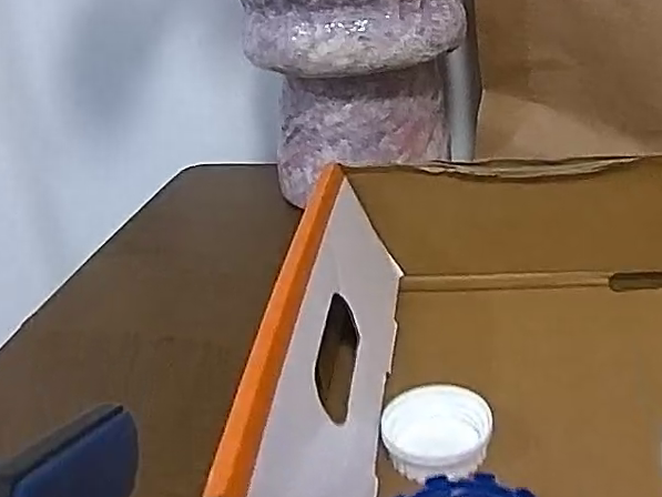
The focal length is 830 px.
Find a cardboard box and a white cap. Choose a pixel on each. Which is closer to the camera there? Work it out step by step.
Cardboard box: pixel (588, 295), depth ≈ 39.9 cm
White cap: pixel (440, 425), depth ≈ 29.6 cm
Depths: 29.6 < 39.9
Answer: white cap
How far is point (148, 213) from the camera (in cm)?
53.1
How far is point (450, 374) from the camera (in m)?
0.349
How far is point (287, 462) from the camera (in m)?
0.231
